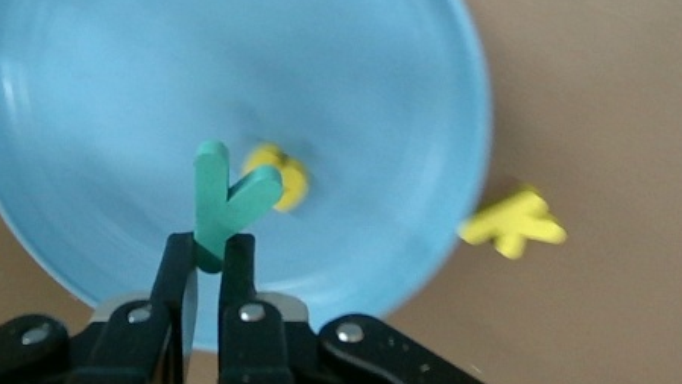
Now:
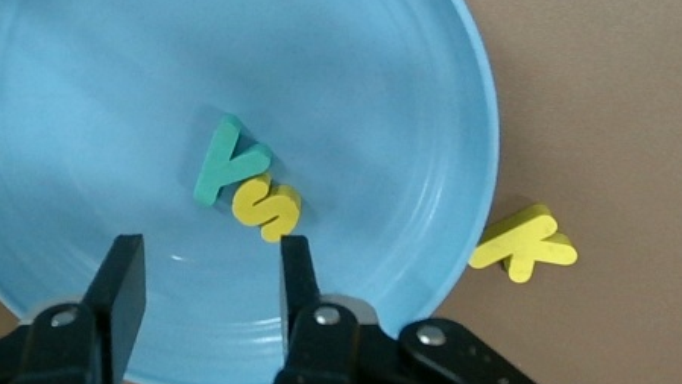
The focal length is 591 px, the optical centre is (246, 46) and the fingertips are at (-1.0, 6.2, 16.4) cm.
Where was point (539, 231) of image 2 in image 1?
[531, 211]
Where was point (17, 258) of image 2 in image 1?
[49, 221]
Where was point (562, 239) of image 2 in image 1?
[552, 219]
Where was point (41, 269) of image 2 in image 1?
[70, 231]
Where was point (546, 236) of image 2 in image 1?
[537, 216]
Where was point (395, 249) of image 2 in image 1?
[394, 223]
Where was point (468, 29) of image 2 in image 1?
[461, 21]
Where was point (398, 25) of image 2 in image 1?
[401, 17]
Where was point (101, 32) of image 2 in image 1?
[130, 17]
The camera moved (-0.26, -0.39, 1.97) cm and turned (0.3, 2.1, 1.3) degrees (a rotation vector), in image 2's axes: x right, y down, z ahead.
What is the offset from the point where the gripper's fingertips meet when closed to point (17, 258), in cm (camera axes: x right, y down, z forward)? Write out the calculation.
Match in image 1: (49, 221)
Lens distortion: small
Without the rotation = (49, 221) rotated by (-0.3, -2.1, -1.3) degrees = (28, 231)
Parallax in y = 231 - 258 = -27 px
Pixels from centre = 231 - 46 = 185 px
Depth = (focal length * move down - pixels from centre * move ahead) / parallax = (591 * (-0.39) - 185 * 1.97) / (-27) = (-230.49 - 364.45) / (-27) = -594.94 / (-27) = 22.0 cm
Right of the camera = (x - centre x) * depth / focal length = (17 - 246) * 22.0 / 591 = -8.5 cm
Down from the camera = (y - centre y) * depth / focal length = (258 - 46) * 22.0 / 591 = 7.9 cm
From the fingertips = (right, down, depth) - fingertips = (-8.5, 7.9, 22.0) - (-1.0, 6.2, 16.4) = (-7.5, 1.7, 5.6) cm
Between the fingers? no
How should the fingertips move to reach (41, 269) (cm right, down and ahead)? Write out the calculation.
Match in image 1: (70, 231)
Lens distortion: small
Without the rotation = (70, 231) rotated by (-0.3, -2.1, -1.3) degrees = (50, 241)
Parallax in y = 241 - 269 = -28 px
Pixels from centre = 241 - 46 = 195 px
Depth = (focal length * move down - pixels from centre * move ahead) / parallax = (591 * (-0.39) - 195 * 1.97) / (-28) = (-230.49 - 384.15) / (-28) = -614.64 / (-28) = 22.0 cm
Right of the camera = (x - centre x) * depth / focal length = (41 - 246) * 22.0 / 591 = -7.6 cm
Down from the camera = (y - centre y) * depth / focal length = (269 - 46) * 22.0 / 591 = 8.3 cm
From the fingertips = (right, down, depth) - fingertips = (-7.6, 8.3, 22.0) - (-1.0, 6.2, 16.4) = (-6.6, 2.1, 5.6) cm
Between the fingers? no
